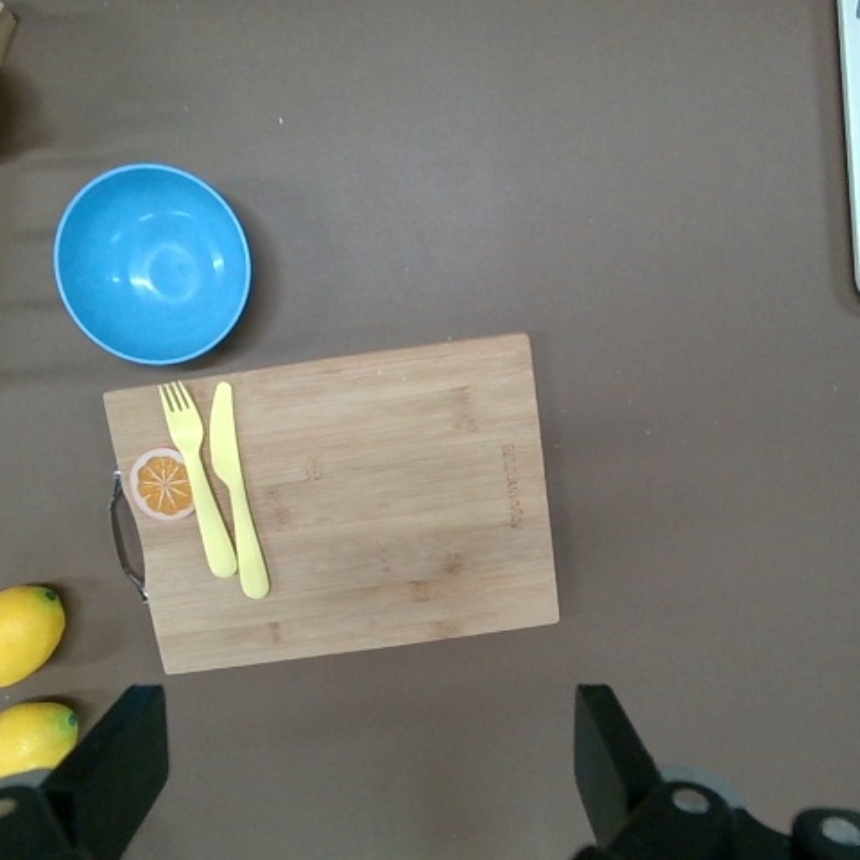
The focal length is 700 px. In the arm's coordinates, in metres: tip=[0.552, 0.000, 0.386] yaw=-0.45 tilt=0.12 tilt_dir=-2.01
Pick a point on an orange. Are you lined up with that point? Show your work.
Orange: at (162, 488)
Going straight down, the gripper lands at: (401, 418)
Gap right in the image: about -0.187 m
Gap up in the image: about -0.050 m
Image right, in the arm's axes = (cos(yaw), sin(yaw)) = (cos(-0.45), sin(-0.45)) = (0.900, -0.435)
Image up, in the arm's axes = (-sin(yaw), cos(yaw)) = (0.435, 0.900)
Move = gap right * image right + gap up * image up = -0.187 * (0.900, -0.435) + (-0.050) * (0.435, 0.900) = (-0.190, 0.036) m
New position = tip + move = (0.552, 0.000) + (-0.190, 0.036) = (0.362, 0.036) m
Distance to move = sqrt((-0.190)^2 + 0.036^2) = 0.193 m
Lined up (within 0.02 m)? 0.193 >= 0.02, so no
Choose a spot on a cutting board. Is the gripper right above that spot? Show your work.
Cutting board: at (396, 475)
Going straight down, the gripper lands at: (401, 418)
Gap right in the image: about -0.005 m
Gap up in the image: about -0.046 m
Image right, in the arm's axes = (cos(yaw), sin(yaw)) = (cos(-0.45), sin(-0.45)) = (0.900, -0.435)
Image up, in the arm's axes = (-sin(yaw), cos(yaw)) = (0.435, 0.900)
Move = gap right * image right + gap up * image up = -0.005 * (0.900, -0.435) + (-0.046) * (0.435, 0.900) = (-0.025, -0.039) m
New position = tip + move = (0.552, 0.000) + (-0.025, -0.039) = (0.527, -0.039) m
Distance to move = sqrt((-0.025)^2 + (-0.039)^2) = 0.046 m
Lined up (within 0.02 m)? 0.046 >= 0.02, so no
